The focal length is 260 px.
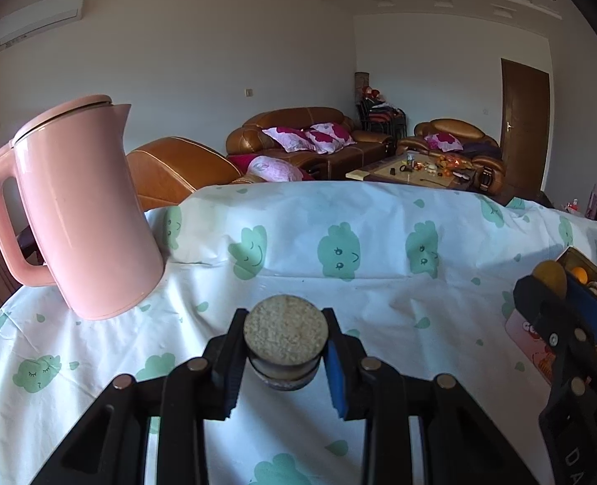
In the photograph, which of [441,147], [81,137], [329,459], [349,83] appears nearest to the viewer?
[329,459]

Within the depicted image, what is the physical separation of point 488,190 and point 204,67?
3.490 m

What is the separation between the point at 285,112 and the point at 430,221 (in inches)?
111.33

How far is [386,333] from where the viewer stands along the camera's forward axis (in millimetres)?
184

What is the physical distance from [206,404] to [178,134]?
2451 mm

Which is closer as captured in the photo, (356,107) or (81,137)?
(81,137)

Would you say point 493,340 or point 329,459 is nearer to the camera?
point 329,459

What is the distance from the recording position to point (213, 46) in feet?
6.190

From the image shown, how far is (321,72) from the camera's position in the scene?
3.129 metres

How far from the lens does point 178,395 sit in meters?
0.057

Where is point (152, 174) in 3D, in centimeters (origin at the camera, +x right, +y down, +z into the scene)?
(-69.7, -33.5, 105.4)

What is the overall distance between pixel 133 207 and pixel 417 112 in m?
4.470

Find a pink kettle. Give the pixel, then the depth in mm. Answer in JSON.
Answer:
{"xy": [78, 212], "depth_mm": 162}

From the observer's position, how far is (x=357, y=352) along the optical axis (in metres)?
0.085

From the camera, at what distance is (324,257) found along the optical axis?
259 millimetres

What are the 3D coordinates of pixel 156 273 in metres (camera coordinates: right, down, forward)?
(-0.159, 0.034, 0.253)

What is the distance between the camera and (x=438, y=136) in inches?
115.49

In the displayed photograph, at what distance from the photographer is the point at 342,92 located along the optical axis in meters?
3.593
